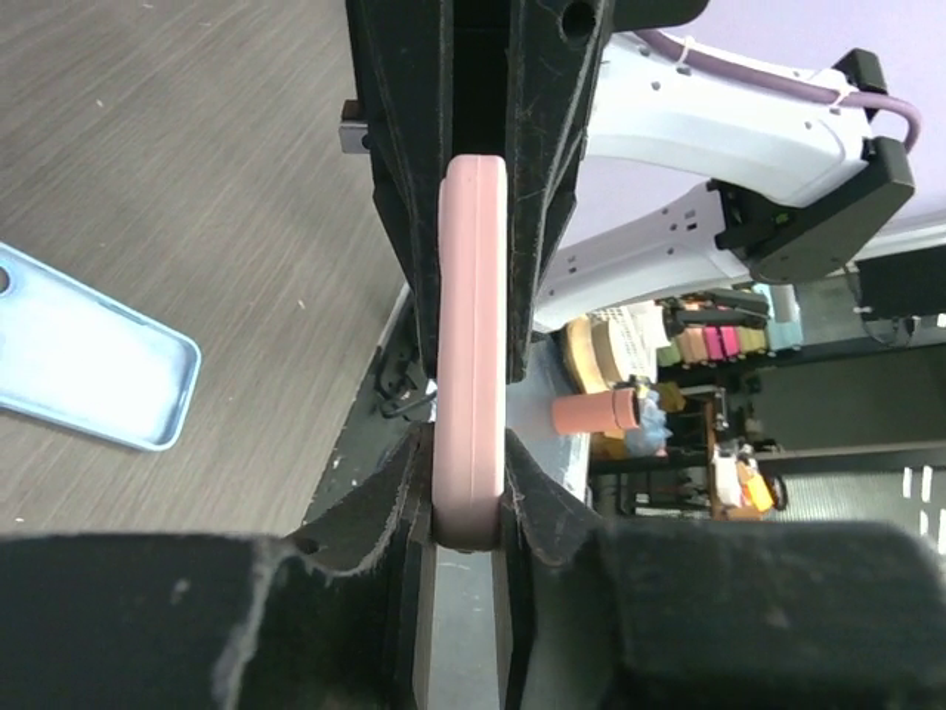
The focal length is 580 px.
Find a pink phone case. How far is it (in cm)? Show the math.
Pixel: (475, 203)
Endpoints: (466, 549), (475, 156)
Apparent span = sqrt((475 - 466)^2 + (549 - 156)^2) = 393 px
Physical span ≈ 7.4 cm
Distance from the camera = focal length * physical span / apparent span = 580 * 7.4 / 393 = 10.9 cm
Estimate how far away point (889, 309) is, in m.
0.919
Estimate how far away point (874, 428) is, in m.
4.063
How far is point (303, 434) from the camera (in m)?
0.470
